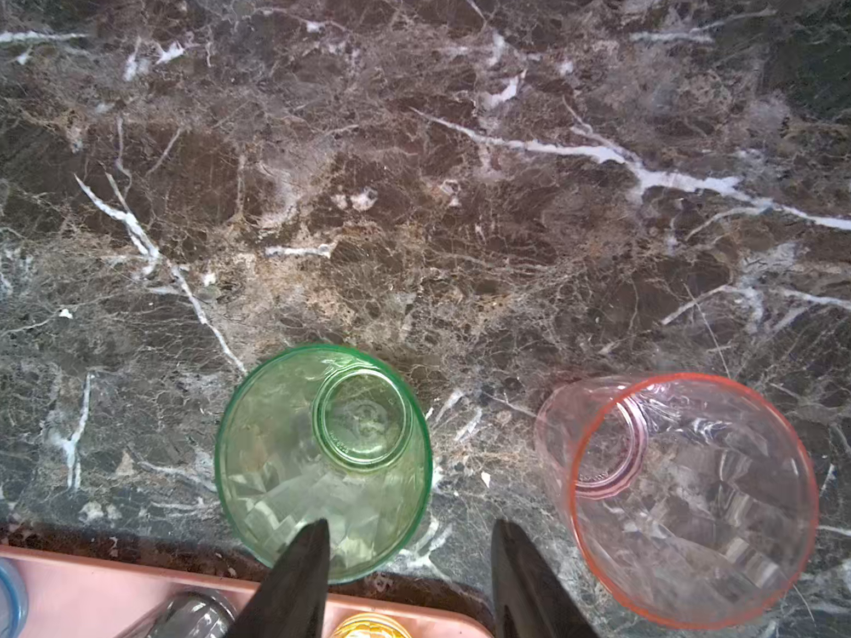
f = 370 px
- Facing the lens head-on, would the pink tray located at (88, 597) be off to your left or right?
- right
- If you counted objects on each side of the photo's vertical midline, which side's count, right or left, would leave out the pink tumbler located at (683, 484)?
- left
